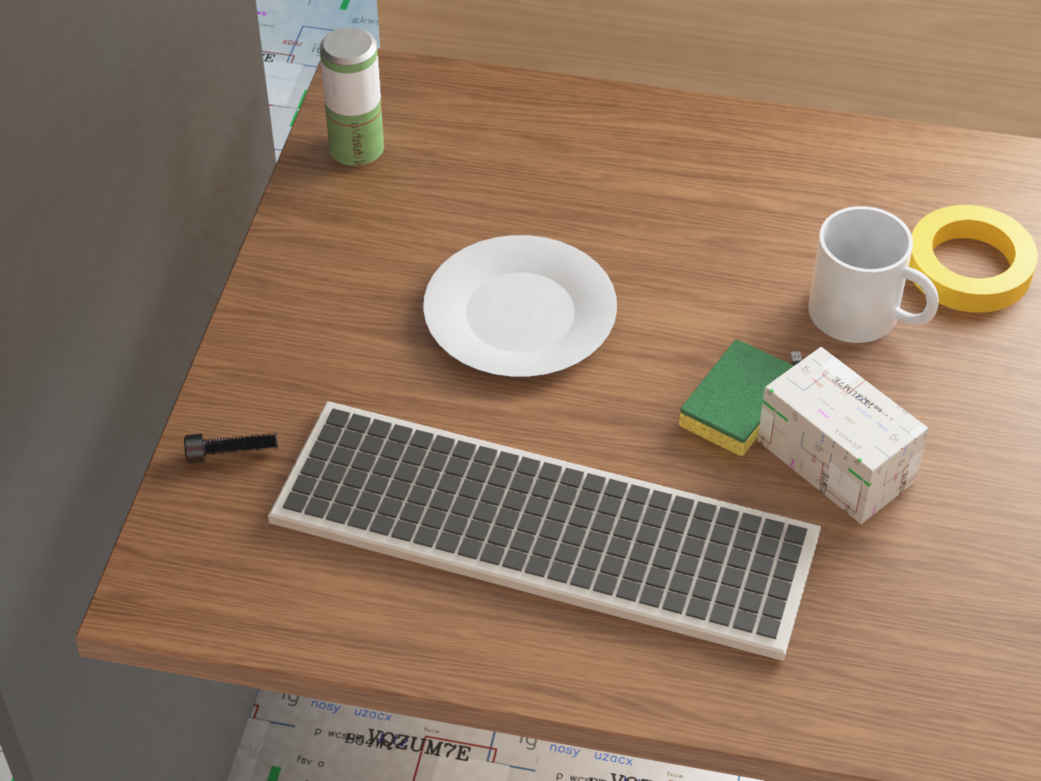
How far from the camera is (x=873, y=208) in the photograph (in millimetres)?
1747

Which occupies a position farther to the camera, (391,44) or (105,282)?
(391,44)

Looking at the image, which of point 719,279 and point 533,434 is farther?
point 719,279

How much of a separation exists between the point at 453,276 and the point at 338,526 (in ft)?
0.98

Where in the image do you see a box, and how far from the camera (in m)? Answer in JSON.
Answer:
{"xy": [841, 434], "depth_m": 1.604}

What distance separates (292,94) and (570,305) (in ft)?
5.14

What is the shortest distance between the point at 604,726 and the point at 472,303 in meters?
0.45

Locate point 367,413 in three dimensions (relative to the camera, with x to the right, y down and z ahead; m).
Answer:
(-0.131, 0.020, 1.693)

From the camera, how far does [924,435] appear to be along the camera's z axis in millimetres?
1611

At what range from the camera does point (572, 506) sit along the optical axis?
5.342 ft

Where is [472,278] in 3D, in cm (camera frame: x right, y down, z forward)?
(-4.4, -10.2, 180.6)

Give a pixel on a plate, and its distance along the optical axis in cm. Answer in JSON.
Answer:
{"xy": [520, 305], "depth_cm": 178.9}

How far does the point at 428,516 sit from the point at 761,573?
273 millimetres

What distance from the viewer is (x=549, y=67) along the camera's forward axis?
228.8 cm

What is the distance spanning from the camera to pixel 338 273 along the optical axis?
5.976ft

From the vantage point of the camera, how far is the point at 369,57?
1.82 metres

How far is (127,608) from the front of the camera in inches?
62.16

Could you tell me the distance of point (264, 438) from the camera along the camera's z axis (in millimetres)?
1670

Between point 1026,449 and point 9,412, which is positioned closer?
point 9,412
